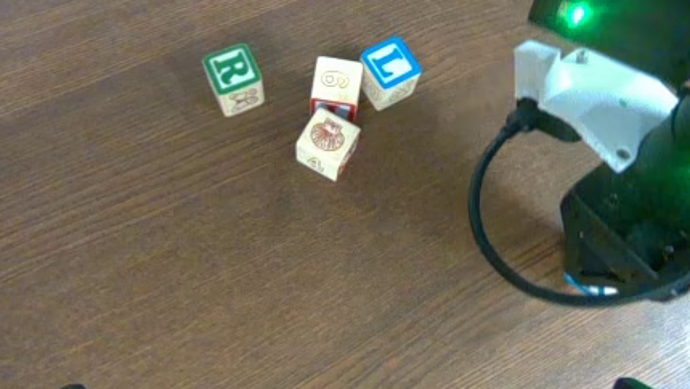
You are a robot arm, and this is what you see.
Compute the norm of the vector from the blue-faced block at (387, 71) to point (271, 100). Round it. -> I get 8 cm.
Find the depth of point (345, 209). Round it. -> Around 35 cm.
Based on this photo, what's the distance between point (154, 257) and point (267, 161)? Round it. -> Looks like 9 cm.
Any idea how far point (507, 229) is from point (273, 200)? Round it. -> approx 16 cm
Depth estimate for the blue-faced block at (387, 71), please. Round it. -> The blue-faced block at (387, 71) sits about 34 cm away.
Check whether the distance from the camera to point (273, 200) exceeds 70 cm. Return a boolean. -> false
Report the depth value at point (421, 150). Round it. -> Estimated at 36 cm.
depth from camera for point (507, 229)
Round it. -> Estimated at 35 cm.
